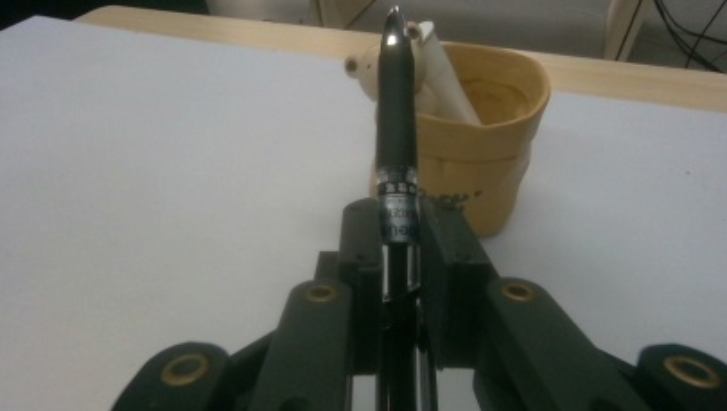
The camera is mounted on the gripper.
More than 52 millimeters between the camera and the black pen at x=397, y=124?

yep

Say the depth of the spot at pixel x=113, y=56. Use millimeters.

419 millimeters

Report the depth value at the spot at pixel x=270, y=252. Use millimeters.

222 millimeters

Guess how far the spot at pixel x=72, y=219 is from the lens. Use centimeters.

25.6 centimeters

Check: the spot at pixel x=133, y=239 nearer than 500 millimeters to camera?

yep

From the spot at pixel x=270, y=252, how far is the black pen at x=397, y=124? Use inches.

5.7 inches

